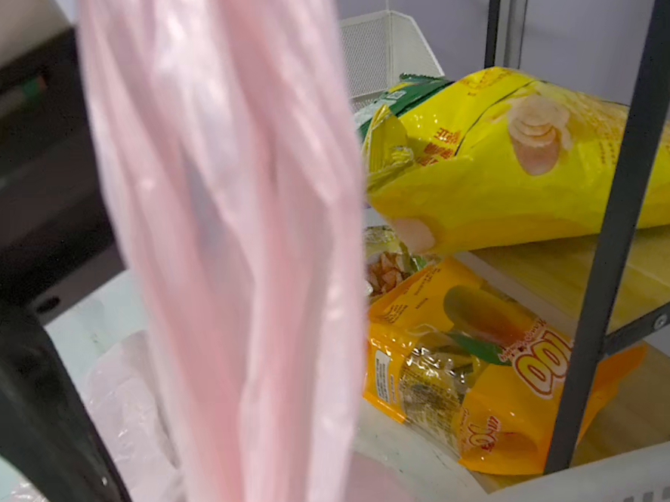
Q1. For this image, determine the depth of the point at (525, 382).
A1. 13.9 inches.

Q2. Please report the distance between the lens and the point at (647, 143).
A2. 7.9 inches.

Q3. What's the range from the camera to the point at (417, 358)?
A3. 15.2 inches.

